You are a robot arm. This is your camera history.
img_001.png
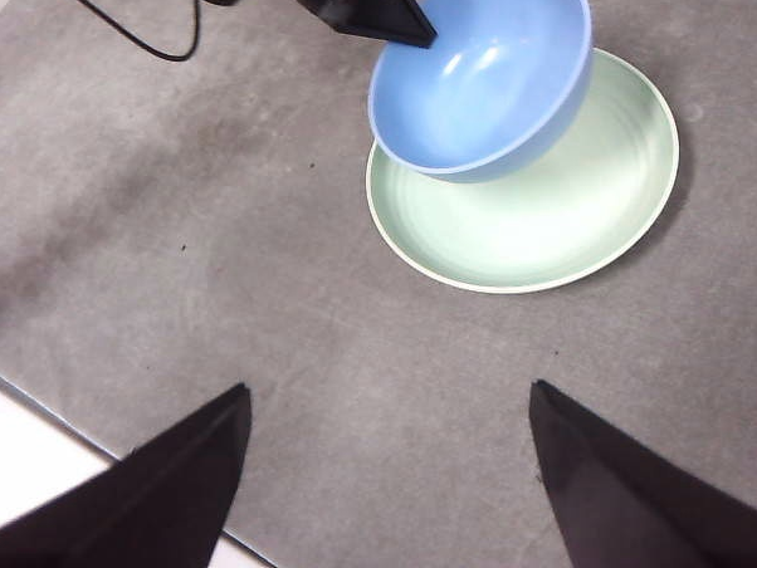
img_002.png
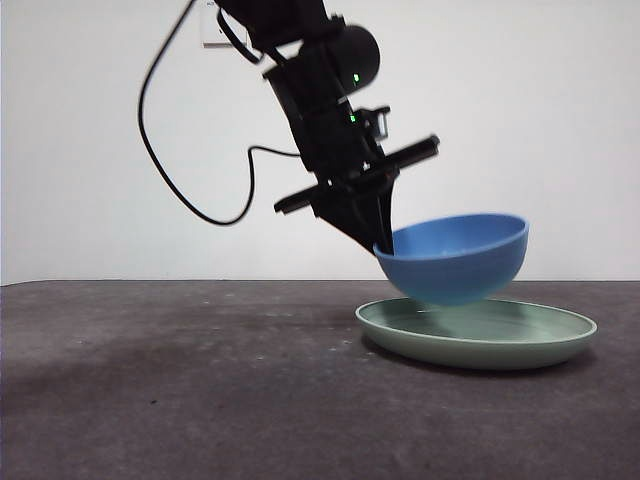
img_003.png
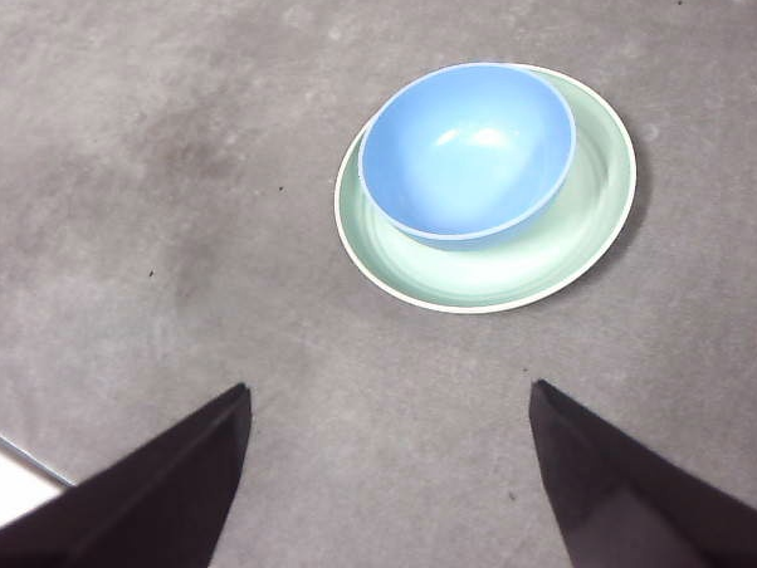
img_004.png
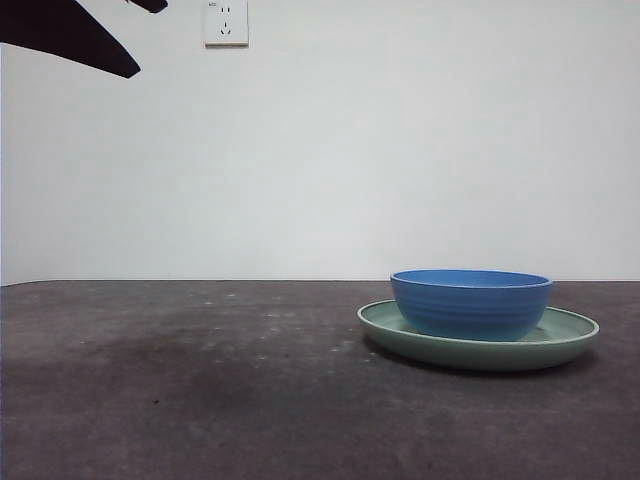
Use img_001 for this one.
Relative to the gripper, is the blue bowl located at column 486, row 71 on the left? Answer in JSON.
{"estimate": false}
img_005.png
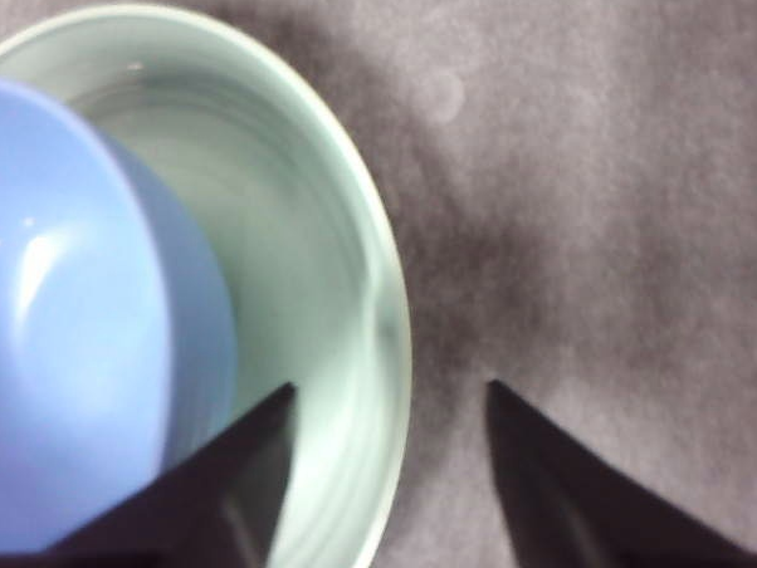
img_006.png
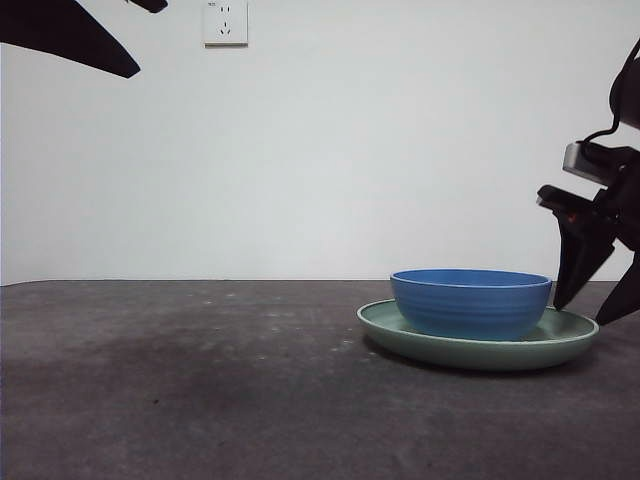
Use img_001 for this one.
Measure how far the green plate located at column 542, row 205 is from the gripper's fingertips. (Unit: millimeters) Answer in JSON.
{"estimate_mm": 284}
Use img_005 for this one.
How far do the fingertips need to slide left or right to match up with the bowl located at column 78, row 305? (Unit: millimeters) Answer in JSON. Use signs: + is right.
{"right_mm": -101}
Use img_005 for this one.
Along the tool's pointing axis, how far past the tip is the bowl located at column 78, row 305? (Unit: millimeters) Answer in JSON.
{"estimate_mm": 63}
